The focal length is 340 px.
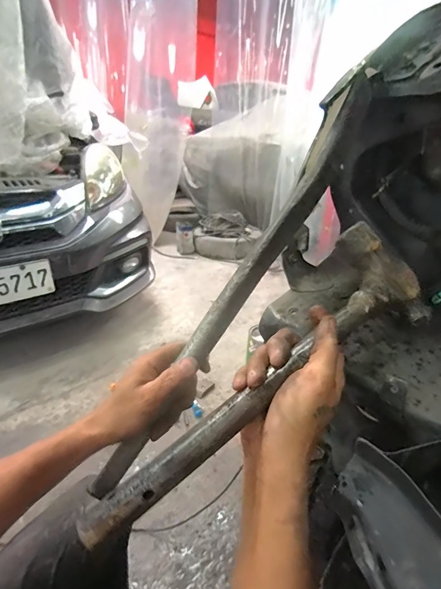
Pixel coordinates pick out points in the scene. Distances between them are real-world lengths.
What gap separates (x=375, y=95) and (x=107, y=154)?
1659 millimetres

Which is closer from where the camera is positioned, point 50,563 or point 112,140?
point 50,563

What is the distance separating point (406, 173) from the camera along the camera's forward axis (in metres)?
0.439

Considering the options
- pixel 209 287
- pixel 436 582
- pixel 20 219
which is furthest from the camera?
pixel 209 287

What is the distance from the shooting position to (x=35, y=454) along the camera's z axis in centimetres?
35.1

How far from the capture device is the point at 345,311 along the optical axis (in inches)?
12.68

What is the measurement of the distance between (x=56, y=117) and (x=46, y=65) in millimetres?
249

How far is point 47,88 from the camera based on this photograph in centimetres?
147.3

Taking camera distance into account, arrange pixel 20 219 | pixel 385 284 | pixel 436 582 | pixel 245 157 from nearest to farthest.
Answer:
pixel 436 582
pixel 385 284
pixel 20 219
pixel 245 157

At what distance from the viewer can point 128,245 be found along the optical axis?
1.609 metres

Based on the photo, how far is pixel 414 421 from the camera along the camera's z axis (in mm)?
276

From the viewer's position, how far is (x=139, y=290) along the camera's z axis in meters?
1.743

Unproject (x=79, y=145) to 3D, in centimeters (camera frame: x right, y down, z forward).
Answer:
(-72.8, -76.4, 180.8)

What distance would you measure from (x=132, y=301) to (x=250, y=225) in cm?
128.9

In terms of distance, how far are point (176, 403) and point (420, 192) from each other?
1.344 ft

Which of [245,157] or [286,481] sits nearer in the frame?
[286,481]

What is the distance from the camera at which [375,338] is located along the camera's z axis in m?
0.354

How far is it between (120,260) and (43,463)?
4.425ft

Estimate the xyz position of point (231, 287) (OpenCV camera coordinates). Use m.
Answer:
(0.012, -0.007, 0.348)

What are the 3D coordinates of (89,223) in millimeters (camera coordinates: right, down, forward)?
(-544, -289, 1438)

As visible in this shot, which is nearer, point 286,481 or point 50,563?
point 286,481

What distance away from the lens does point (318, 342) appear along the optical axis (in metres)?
0.282

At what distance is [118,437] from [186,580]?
0.690 m
